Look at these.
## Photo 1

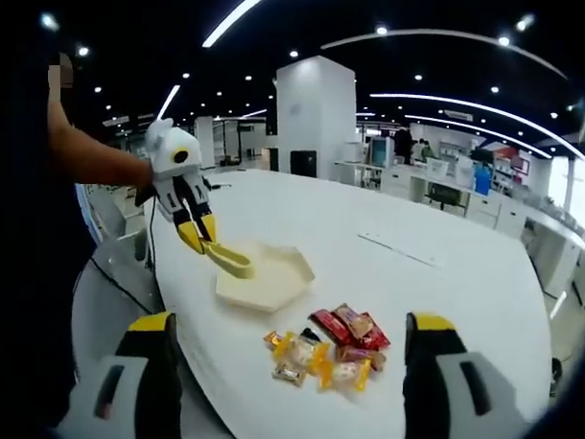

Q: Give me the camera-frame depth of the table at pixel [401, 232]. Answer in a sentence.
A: The z-distance from the camera to the table at pixel [401, 232] is 0.648m.
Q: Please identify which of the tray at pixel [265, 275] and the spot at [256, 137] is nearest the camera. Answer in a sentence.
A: Out of the tray at pixel [265, 275] and the spot at [256, 137], closest to the camera is the tray at pixel [265, 275].
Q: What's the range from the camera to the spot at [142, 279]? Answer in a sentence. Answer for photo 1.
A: Along the camera's viewing axis, the spot at [142, 279] is 0.365m out.
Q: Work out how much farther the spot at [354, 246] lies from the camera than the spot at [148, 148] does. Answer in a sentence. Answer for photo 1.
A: The offset in depth of the spot at [354, 246] relative to the spot at [148, 148] is 0.346m.
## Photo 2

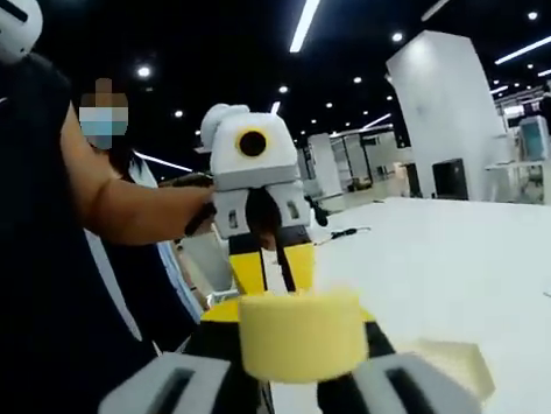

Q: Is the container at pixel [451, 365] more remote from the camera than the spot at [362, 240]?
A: Nope
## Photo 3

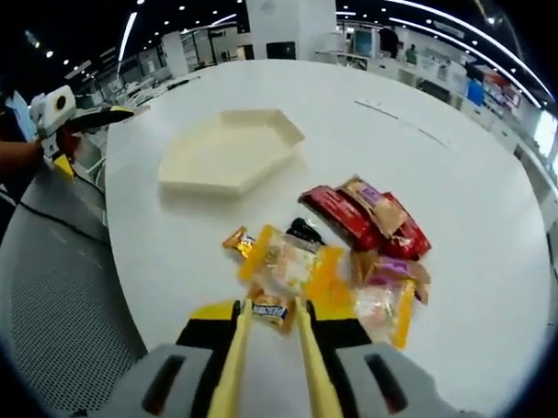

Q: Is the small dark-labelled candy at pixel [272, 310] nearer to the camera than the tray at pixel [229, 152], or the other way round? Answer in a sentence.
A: In the depth comparison of the tray at pixel [229, 152] and the small dark-labelled candy at pixel [272, 310], the closer one is the small dark-labelled candy.
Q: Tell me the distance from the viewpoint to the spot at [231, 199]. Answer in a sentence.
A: The depth of the spot at [231, 199] is 0.219m.
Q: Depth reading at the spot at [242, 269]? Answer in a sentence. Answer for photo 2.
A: Looking through the camera, the spot at [242, 269] is about 0.152m away.
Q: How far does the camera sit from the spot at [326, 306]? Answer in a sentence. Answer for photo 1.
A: The spot at [326, 306] sits 0.357m from the camera.
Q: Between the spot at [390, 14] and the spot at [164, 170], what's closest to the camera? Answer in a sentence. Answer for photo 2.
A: Comparing the spot at [390, 14] with the spot at [164, 170], the nearer to the camera is the spot at [390, 14].
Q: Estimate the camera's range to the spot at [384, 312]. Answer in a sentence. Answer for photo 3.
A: The spot at [384, 312] has a depth from the camera of 0.105m.
